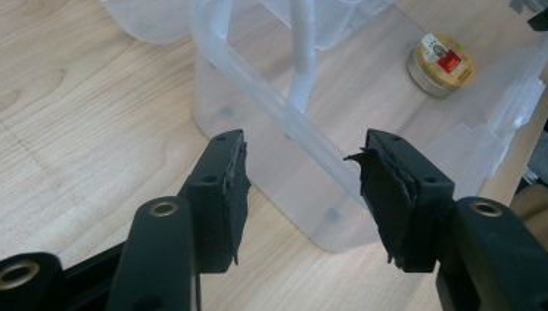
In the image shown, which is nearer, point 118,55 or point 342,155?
point 342,155

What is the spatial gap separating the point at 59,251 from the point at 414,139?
0.304m

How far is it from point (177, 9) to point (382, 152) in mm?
276

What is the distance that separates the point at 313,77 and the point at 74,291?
0.128 meters

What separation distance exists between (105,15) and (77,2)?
25mm

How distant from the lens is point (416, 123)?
0.323 meters

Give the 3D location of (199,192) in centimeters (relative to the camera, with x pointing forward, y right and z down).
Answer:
(7.9, -1.8, 0.9)

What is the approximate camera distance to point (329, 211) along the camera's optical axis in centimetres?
20.1

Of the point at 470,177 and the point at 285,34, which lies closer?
the point at 470,177

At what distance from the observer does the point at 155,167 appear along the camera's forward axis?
0.766ft

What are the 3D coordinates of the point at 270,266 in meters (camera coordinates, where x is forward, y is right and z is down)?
(0.225, -0.002, 0.078)

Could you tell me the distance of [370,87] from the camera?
0.326 meters

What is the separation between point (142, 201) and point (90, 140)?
0.192ft

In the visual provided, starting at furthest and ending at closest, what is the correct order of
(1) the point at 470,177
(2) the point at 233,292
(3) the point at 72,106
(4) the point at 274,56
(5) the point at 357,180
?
(4) the point at 274,56 > (3) the point at 72,106 > (2) the point at 233,292 > (1) the point at 470,177 > (5) the point at 357,180

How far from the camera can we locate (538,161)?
4.243 ft

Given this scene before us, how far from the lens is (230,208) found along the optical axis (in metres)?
0.082

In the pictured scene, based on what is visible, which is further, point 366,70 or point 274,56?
point 366,70

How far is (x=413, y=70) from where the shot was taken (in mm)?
340

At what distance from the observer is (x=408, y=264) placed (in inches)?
3.26

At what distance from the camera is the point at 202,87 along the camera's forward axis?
0.212m

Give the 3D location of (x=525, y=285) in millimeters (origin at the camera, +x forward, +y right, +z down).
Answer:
(50, 41, 21)

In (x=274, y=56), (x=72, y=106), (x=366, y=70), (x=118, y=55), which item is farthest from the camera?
(x=366, y=70)

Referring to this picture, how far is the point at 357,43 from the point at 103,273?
0.342 m
